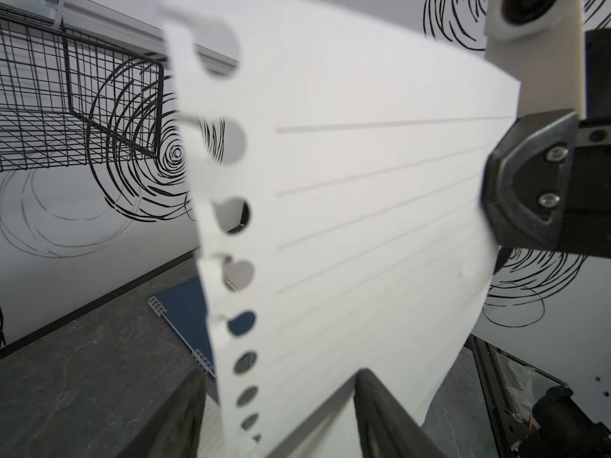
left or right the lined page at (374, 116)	Right
